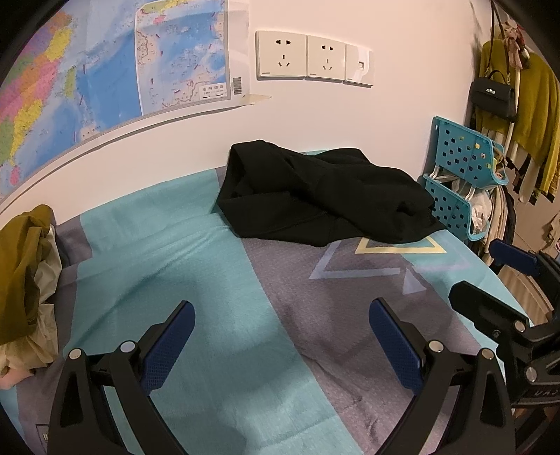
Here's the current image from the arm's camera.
(1) in the picture how much farther away point (139, 257) is than point (277, 362)
Report lengths in cm.
Solution: Estimated 8.4 cm.
(2) How far is the crumpled black garment @ (322, 196) from me, looking through this camera? Report lengths in cm.
Solution: 24.3 cm.
(3) Estimate depth: point (216, 116). Report lengths in cm.
Solution: Maybe 27.5 cm.
(4) Between the crumpled black garment @ (322, 196) and point (211, 153), how far is it? Report lengths in cm.
Solution: About 19.2 cm apart.
(5) Give the depth of point (345, 92) relative to the camera. Report lengths in cm.
Solution: I'd say 32.3 cm.
(6) Looking at this photo, what's the depth of point (211, 153)? Report lengths in cm.
Solution: 30.8 cm from the camera.
